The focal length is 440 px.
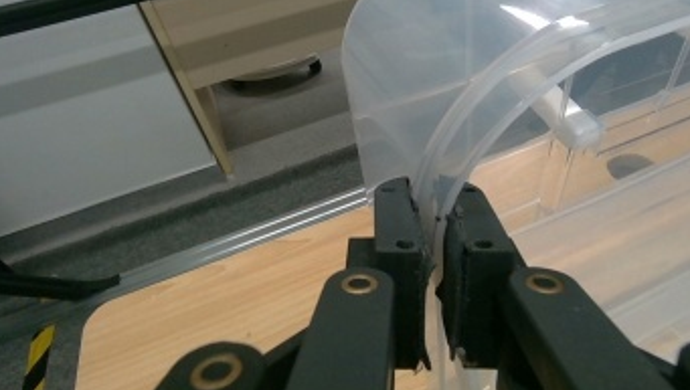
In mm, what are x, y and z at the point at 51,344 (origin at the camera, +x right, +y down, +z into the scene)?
(-715, 366, 1126)

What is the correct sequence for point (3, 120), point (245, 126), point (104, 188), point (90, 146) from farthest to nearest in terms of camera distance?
1. point (245, 126)
2. point (104, 188)
3. point (90, 146)
4. point (3, 120)

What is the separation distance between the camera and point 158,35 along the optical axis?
1.166m

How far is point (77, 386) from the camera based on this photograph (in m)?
0.369

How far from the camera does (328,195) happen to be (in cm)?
135.4

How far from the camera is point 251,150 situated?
1.576 metres

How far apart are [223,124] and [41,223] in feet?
2.199

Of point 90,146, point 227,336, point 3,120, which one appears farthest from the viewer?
point 90,146

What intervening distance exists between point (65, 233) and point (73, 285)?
284 mm

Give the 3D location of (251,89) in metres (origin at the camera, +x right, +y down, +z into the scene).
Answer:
(-0.389, -0.446, 1.879)

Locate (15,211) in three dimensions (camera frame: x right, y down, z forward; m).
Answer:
(-0.941, 0.046, 1.320)

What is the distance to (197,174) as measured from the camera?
1444 millimetres

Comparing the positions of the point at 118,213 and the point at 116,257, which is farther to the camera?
the point at 118,213

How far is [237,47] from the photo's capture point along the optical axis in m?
1.262

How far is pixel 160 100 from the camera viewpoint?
1.258 m

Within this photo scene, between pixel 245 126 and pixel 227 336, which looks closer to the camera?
pixel 227 336

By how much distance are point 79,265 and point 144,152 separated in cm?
37.3

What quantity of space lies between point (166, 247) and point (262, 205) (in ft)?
0.969

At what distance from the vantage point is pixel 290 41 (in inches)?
51.10

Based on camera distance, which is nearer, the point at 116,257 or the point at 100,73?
the point at 100,73

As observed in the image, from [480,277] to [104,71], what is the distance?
1.303 metres

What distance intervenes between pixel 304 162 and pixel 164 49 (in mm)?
528

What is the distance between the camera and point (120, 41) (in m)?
1.131
